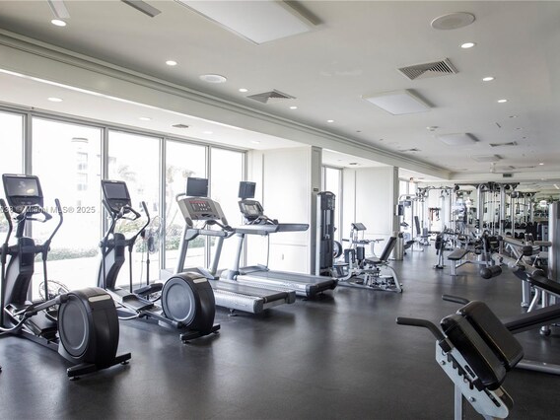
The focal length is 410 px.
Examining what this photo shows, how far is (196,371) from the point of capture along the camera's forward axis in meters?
3.54

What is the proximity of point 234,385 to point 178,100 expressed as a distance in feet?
12.0

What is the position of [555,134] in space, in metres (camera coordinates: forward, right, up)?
(8.29, 5.67, 1.55)

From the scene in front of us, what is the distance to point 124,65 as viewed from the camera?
462 cm

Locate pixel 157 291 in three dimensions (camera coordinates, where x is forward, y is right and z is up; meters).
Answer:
(5.52, -1.67, -1.10)

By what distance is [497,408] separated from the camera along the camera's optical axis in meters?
1.82

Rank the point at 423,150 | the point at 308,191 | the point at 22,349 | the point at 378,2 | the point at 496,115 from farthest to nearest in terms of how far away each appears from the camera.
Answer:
1. the point at 423,150
2. the point at 308,191
3. the point at 496,115
4. the point at 22,349
5. the point at 378,2

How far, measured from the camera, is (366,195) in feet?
39.5

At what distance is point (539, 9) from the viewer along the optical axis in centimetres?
310

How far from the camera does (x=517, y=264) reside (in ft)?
13.5

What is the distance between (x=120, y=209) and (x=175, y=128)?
215 centimetres

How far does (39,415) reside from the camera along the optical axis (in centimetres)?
277

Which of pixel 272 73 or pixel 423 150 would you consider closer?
pixel 272 73

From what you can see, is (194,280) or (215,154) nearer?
(194,280)

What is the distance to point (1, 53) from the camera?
368cm

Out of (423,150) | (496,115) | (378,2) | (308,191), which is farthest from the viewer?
(423,150)

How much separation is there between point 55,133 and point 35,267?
6.31ft

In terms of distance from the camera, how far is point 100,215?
6368 millimetres

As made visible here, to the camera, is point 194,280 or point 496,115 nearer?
point 194,280

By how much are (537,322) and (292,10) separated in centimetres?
295

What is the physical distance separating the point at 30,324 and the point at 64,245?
197 cm

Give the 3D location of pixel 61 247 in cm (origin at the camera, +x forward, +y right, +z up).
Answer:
(600, -321, -56)

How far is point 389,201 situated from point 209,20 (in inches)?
362
